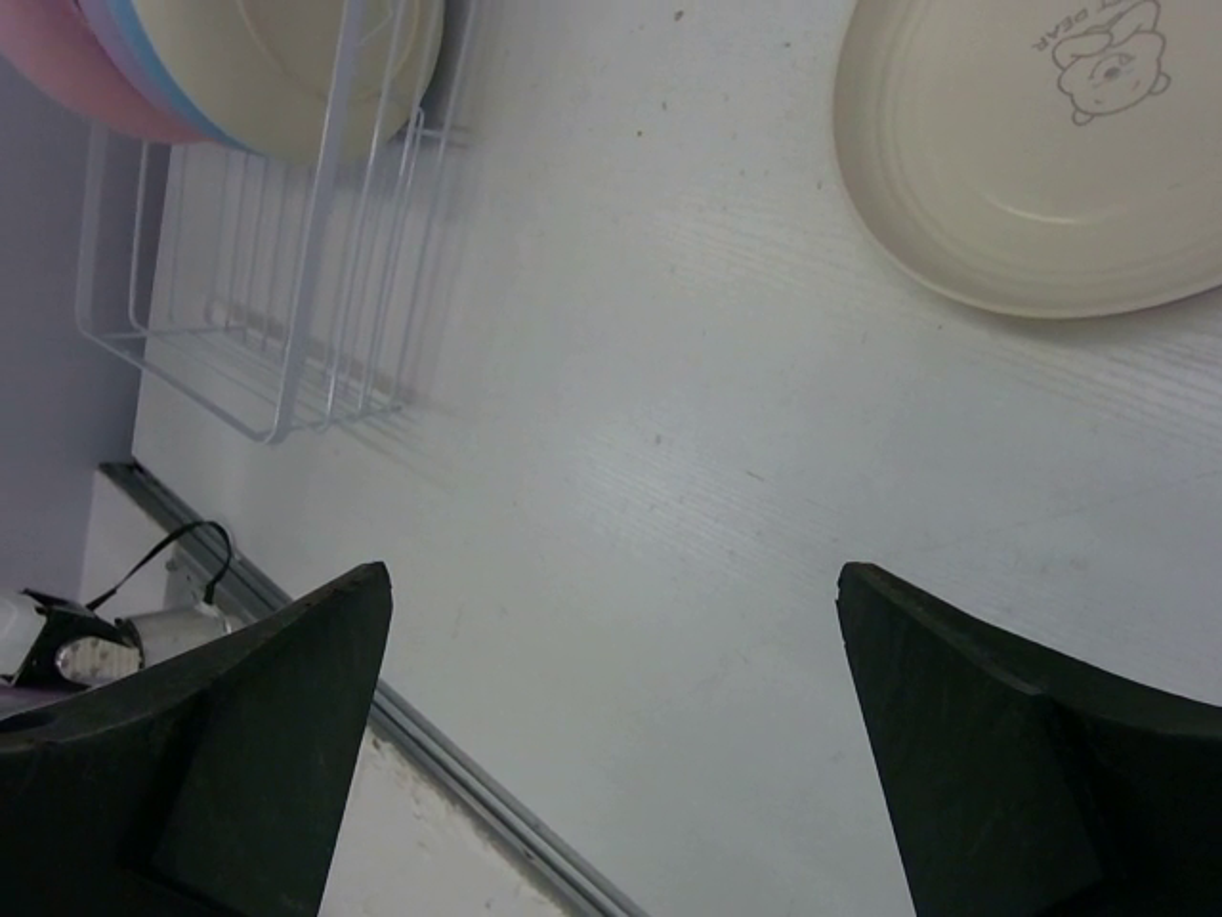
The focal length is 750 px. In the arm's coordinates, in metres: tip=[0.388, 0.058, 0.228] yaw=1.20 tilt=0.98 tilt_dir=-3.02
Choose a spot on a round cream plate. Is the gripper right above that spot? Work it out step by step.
Round cream plate: at (1032, 172)
Where the gripper would land: (914, 501)
Offset right in the image ≈ 0.052 m
Offset up in the image ≈ 0.131 m
Image right, in the arm's axes = (cos(yaw), sin(yaw)) = (cos(1.20), sin(1.20)) = (0.362, 0.932)
Image up, in the arm's axes = (-sin(yaw), cos(yaw)) = (-0.932, 0.362)
Move = offset right * image right + offset up * image up = 0.052 * (0.362, 0.932) + 0.131 * (-0.932, 0.362) = (-0.103, 0.096) m
New position = tip + move = (0.388, 0.058) + (-0.103, 0.096) = (0.285, 0.154) m
Length of the move = sqrt((-0.103)^2 + 0.096^2) = 0.141 m
Lined up (within 0.02 m)? 0.141 >= 0.02, so no
